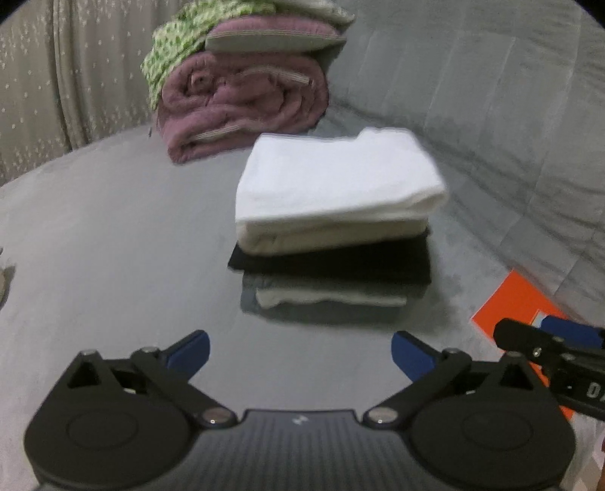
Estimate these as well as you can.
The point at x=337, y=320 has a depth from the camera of 14 in.
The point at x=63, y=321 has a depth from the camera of 12 in.
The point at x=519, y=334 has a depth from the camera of 4 in.
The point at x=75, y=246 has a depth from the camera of 17 in.
